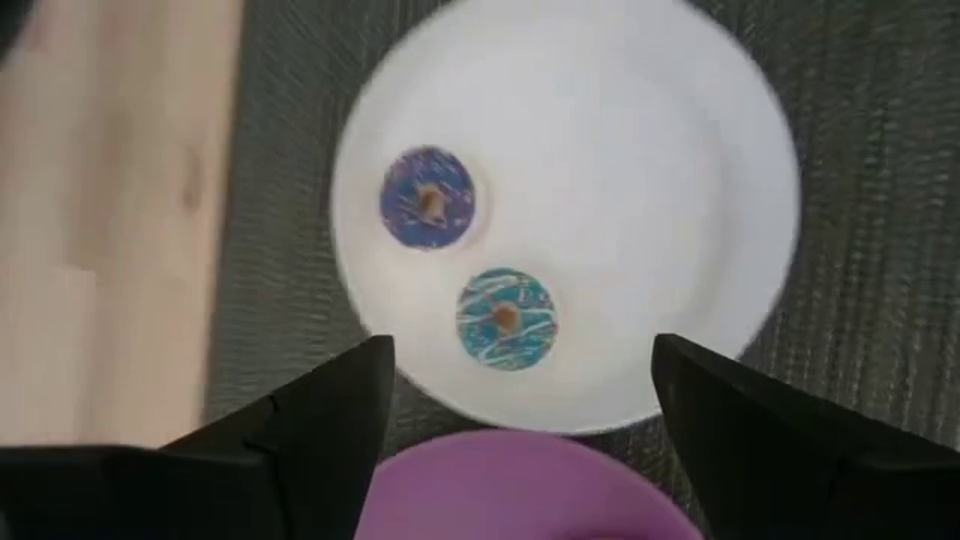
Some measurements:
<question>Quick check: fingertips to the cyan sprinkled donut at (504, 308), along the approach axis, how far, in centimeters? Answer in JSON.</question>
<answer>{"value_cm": 9.8}</answer>
